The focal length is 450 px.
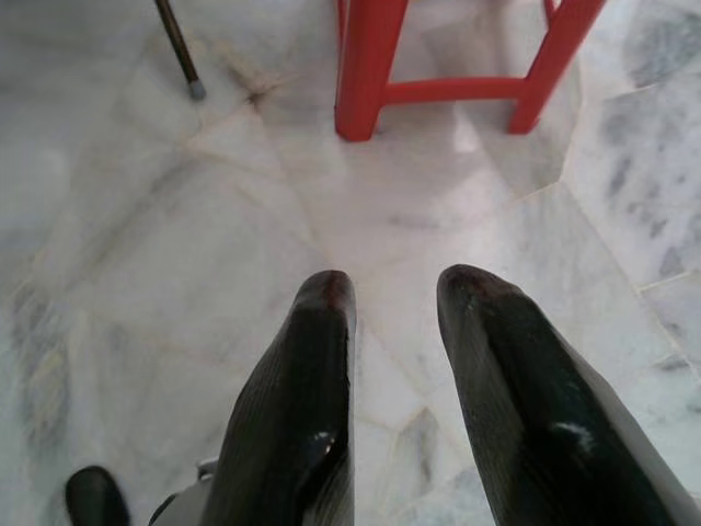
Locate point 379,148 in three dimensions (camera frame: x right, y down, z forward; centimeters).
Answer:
(5.1, -18.7, 73.3)

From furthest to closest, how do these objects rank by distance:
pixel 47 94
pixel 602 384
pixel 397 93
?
pixel 47 94 → pixel 397 93 → pixel 602 384

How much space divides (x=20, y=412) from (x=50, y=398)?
0.150 feet

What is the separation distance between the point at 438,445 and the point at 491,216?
1.182ft

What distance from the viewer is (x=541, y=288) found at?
0.69m

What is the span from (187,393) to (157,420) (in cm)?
5.6

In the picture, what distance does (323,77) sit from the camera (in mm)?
763

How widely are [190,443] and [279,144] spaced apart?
0.48 m

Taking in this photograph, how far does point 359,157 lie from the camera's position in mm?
728

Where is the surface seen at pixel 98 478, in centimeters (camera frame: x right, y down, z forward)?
(-35.2, 30.5, 62.4)

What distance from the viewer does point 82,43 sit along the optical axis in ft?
2.77

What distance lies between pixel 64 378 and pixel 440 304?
0.72m

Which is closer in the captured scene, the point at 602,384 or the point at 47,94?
the point at 602,384

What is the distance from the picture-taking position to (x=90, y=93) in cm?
81.8

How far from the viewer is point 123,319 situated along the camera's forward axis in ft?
2.19

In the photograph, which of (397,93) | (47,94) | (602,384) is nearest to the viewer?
(602,384)

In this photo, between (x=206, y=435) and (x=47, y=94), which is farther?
(x=47, y=94)

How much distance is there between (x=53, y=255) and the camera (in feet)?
2.27

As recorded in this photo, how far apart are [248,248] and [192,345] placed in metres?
0.17

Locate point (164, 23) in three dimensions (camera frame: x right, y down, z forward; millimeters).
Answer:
(-298, -387, 717)

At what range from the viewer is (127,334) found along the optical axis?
665 mm

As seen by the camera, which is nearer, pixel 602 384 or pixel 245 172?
pixel 602 384

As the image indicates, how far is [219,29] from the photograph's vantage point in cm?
79.1
